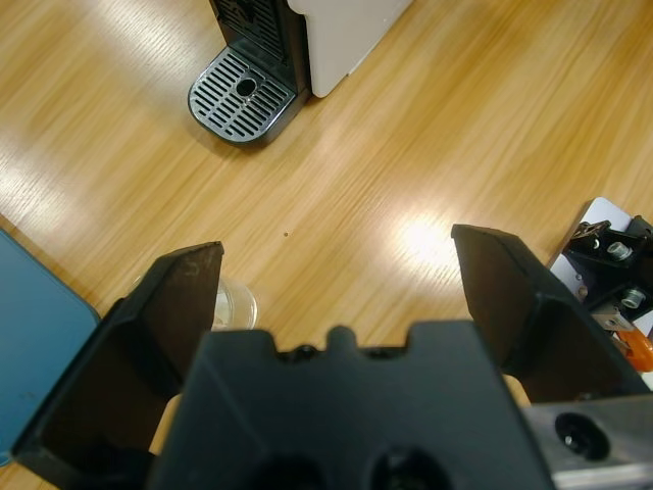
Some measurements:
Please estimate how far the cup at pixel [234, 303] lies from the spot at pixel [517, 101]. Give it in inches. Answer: Roughly 14 in.
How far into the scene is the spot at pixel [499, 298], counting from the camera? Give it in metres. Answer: The spot at pixel [499, 298] sits about 0.09 m away.
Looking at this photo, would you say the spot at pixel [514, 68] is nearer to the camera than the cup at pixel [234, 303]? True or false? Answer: False
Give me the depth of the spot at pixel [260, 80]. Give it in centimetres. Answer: It's about 28 cm away.
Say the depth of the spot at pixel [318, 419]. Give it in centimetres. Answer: About 5 cm from the camera.
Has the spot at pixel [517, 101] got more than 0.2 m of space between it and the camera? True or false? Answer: True
